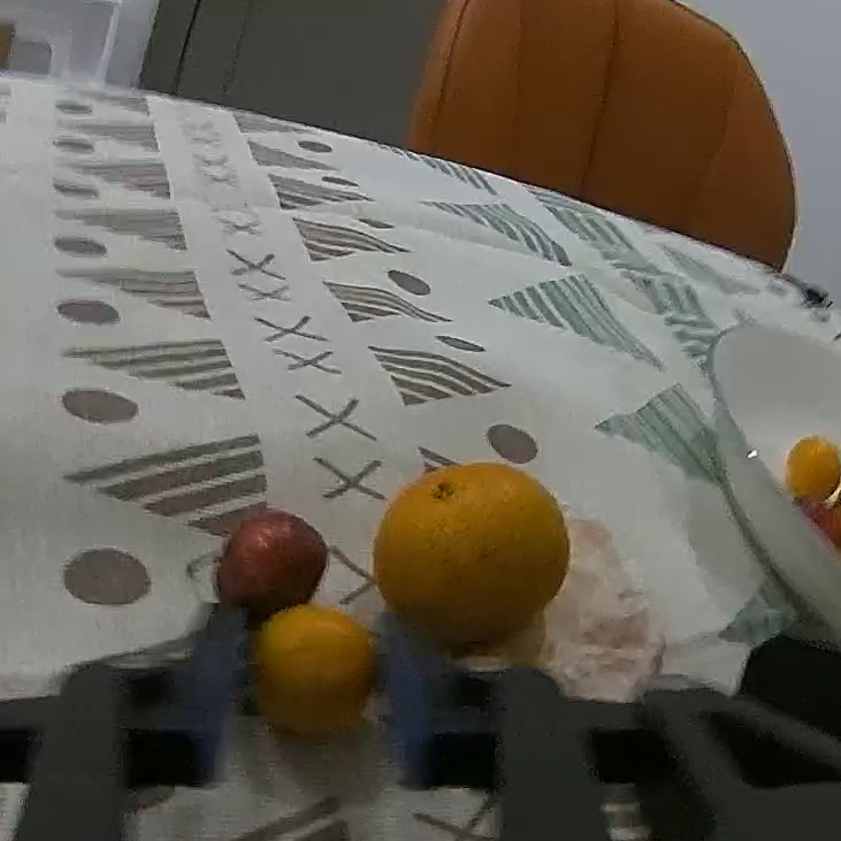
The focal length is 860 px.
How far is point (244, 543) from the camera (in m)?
0.170
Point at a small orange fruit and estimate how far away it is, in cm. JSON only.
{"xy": [314, 665], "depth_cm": 13.9}
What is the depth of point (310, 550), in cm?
17.1
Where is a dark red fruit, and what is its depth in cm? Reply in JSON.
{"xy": [272, 559], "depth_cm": 16.7}
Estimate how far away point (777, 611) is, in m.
0.226
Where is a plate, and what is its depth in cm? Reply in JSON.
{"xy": [772, 392], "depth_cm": 30.7}
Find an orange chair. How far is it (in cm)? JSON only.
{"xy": [599, 99], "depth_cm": 74.8}
